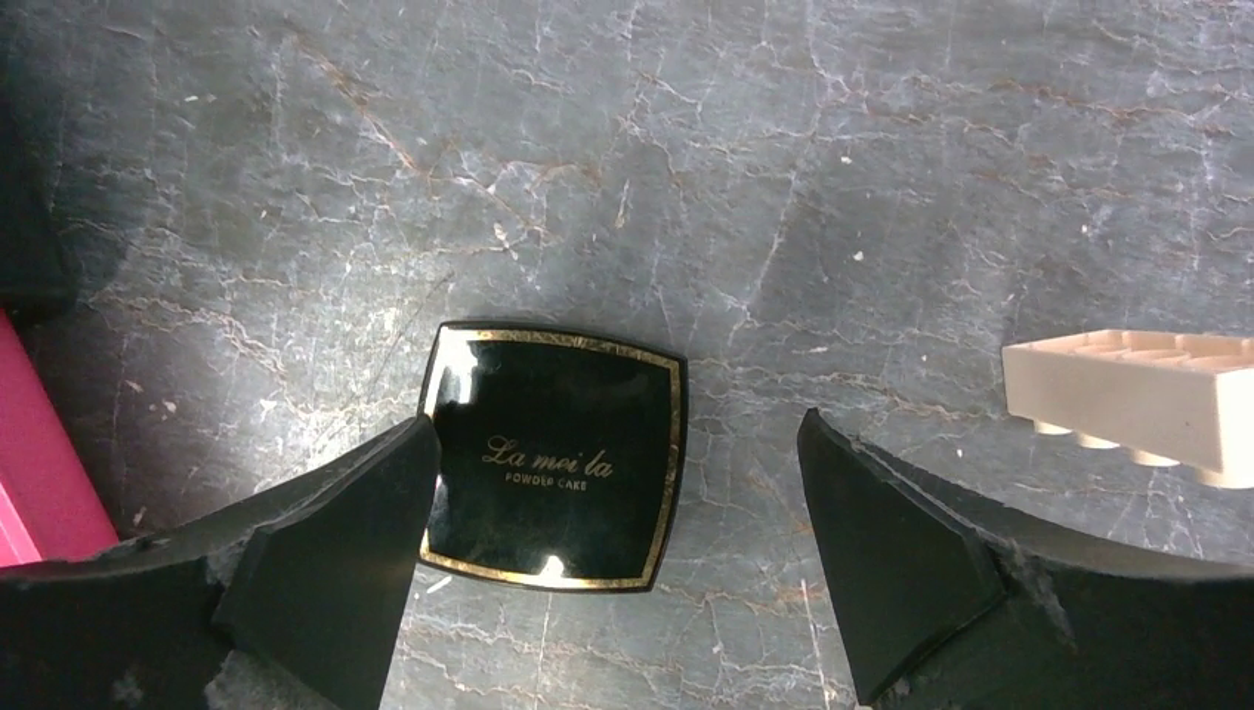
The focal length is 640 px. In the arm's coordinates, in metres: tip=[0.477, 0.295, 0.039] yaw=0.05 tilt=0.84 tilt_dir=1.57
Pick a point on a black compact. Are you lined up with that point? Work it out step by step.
Black compact: pixel (555, 406)
Spot straight below the gripper: (615, 424)
Offset right in the picture ≈ -0.015 m
Offset up in the picture ≈ 0.005 m
Picture right, in the arm's axes = (cos(yaw), sin(yaw)) = (cos(0.05), sin(0.05)) = (0.999, 0.050)
Picture up, in the arm's axes = (-sin(yaw), cos(yaw)) = (-0.050, 0.999)
Move = offset right × picture right + offset up × picture up = -0.015 × (0.999, 0.050) + 0.005 × (-0.050, 0.999) = (-0.015, 0.004) m
Target = tip + move = (0.477, 0.295) + (-0.015, 0.004) = (0.462, 0.299) m
Distance to move = √((-0.015)² + 0.004²) = 0.016 m
Lined up (within 0.02 m)? 0.016 < 0.02, so yes
